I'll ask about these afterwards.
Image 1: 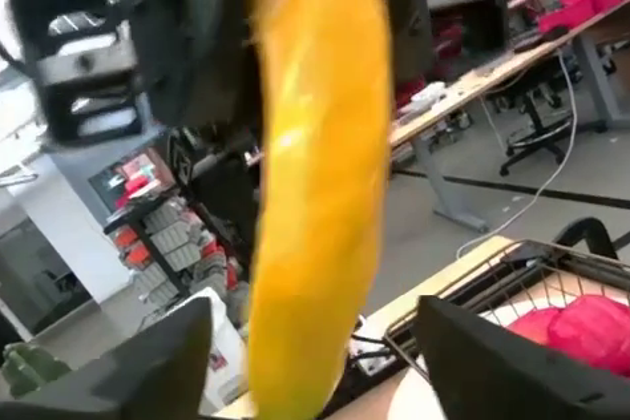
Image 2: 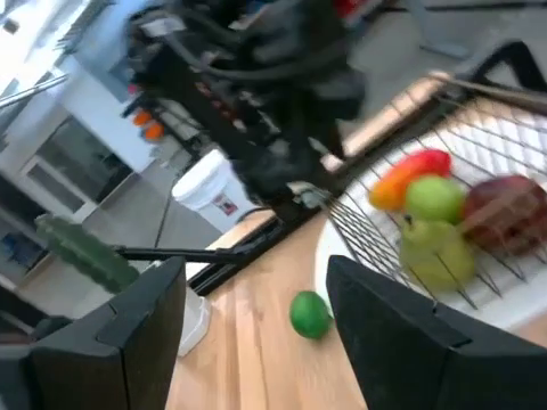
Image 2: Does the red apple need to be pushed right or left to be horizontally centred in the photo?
Left.
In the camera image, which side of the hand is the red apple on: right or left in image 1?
Right.
